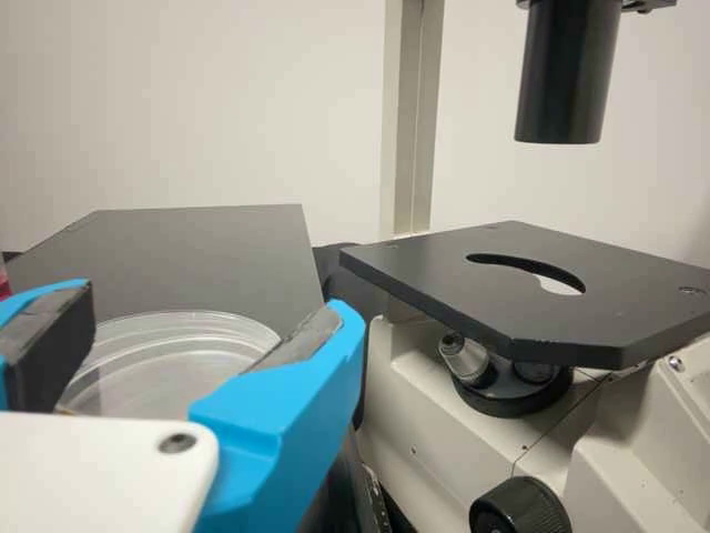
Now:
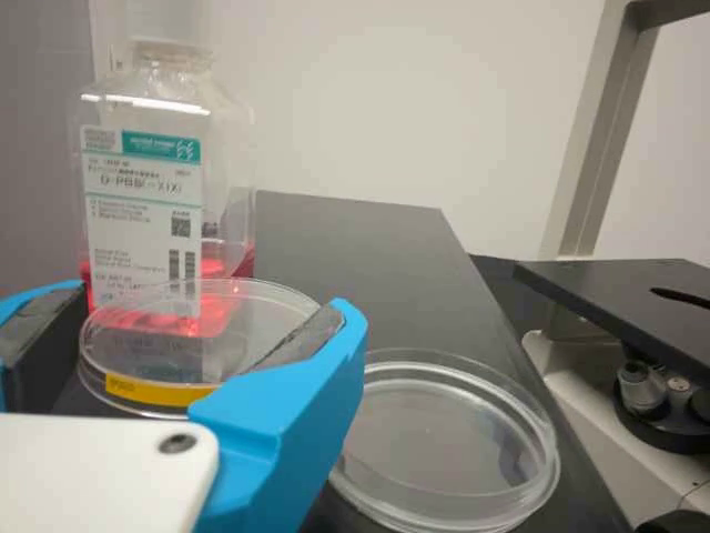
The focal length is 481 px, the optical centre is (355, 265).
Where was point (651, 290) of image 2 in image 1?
[467, 257]
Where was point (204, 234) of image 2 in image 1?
out of view
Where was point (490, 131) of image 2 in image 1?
[359, 120]
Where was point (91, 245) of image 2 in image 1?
out of view
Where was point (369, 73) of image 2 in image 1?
[225, 73]
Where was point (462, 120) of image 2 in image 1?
[329, 112]
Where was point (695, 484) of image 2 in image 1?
[524, 448]
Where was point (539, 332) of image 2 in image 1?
[381, 317]
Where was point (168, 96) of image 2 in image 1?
out of view
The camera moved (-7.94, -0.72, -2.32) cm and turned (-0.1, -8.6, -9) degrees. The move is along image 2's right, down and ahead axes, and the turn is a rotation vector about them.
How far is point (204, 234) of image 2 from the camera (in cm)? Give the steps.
Match in image 1: out of view, so can't triangulate
Estimated depth ≈ 24.1 cm
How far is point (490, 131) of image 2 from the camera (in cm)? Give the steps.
Match in image 1: (359, 120)
Lens distortion: small
Corrected for the turn = (359, 120) rotated by (0.1, 8.6, 9) degrees = (455, 125)
Parallax in x = 455 - 490 = -35 px
Pixels from centre = 455 - 355 = 100 px
Depth = (focal length * move right - pixels from centre * move ahead) / parallax = (481 * (-7.94) - 100 * (-2.32)) / (-35) = (-3819.14 - (-232)) / (-35) = -3587.14 / (-35) = 102.5 cm
